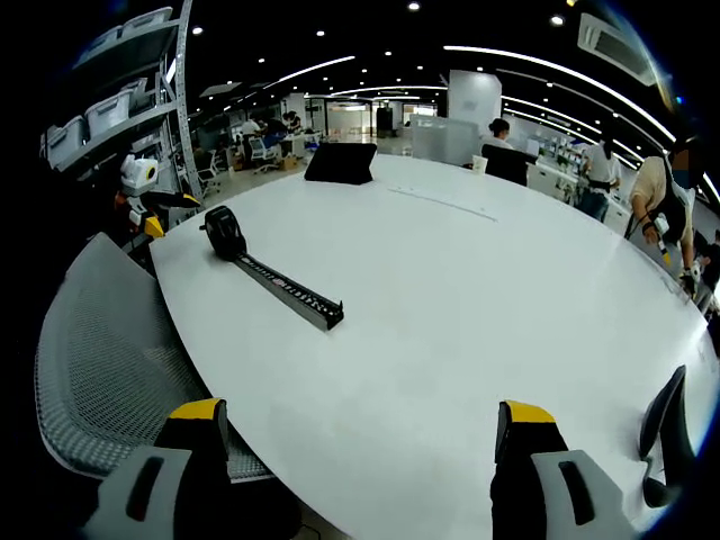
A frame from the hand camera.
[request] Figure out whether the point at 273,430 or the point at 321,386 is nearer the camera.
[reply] the point at 273,430
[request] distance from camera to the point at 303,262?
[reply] 32.1 centimeters
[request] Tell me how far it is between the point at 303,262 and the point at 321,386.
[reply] 18.4 centimeters
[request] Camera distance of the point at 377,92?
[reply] 413.1 centimeters
